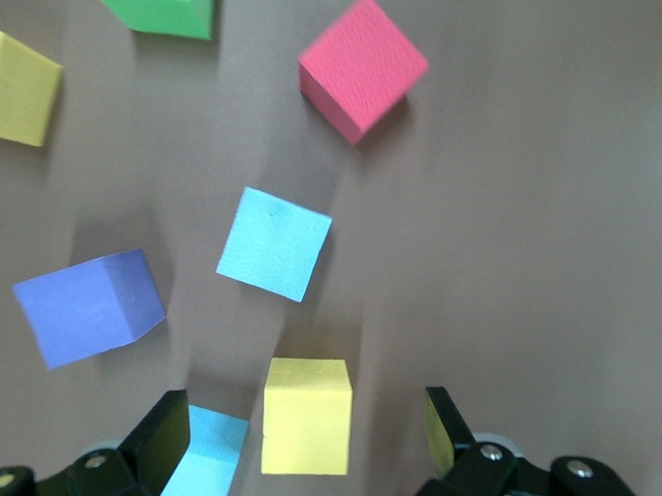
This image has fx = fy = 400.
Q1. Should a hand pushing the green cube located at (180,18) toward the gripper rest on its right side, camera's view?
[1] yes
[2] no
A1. [2] no

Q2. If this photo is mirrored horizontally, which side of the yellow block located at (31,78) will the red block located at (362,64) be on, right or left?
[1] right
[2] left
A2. [2] left

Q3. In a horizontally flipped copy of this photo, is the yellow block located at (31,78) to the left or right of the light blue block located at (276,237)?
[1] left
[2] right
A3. [2] right

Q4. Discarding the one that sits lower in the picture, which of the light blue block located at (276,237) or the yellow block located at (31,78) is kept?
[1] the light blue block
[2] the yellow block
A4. [2] the yellow block

